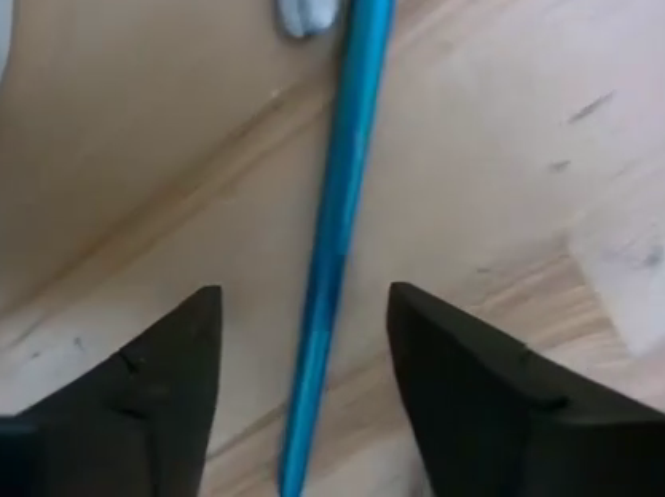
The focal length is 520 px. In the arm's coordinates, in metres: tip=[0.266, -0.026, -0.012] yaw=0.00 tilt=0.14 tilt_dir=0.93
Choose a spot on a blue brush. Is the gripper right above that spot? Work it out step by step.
Blue brush: at (343, 196)
Going straight down, the gripper lands at: (307, 304)
Offset right in the picture ~ 0.007 m
Offset up in the picture ~ 0.023 m
Picture right, in the arm's axes = (cos(yaw), sin(yaw)) = (cos(0.00), sin(0.00)) = (1.000, 0.000)
Picture up, in the arm's axes = (-sin(yaw), cos(yaw)) = (0.000, 1.000)
Move = offset right * picture right + offset up * picture up = 0.007 * (1.000, 0.000) + 0.023 * (0.000, 1.000) = (0.007, 0.023) m
Target = tip + move = (0.266, -0.026) + (0.007, 0.023) = (0.273, -0.003) m
Length of the move = sqrt(0.007**2 + 0.023**2) = 0.024 m
Lined up (within 0.02 m)? 0.024 >= 0.02, so no
